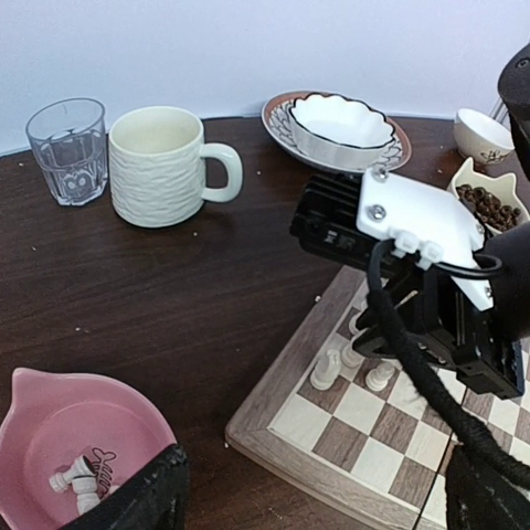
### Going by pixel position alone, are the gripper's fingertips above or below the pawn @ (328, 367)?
Below.

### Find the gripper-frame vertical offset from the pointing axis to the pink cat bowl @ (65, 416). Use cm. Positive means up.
-8.9

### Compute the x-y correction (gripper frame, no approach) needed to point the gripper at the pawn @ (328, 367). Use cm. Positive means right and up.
[0.6, -7.0]

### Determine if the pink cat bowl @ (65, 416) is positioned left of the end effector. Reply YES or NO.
YES.

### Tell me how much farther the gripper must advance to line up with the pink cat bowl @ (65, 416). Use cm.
8.4

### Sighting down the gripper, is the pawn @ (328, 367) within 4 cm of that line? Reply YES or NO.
NO.

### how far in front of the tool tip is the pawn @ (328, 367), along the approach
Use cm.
13.4

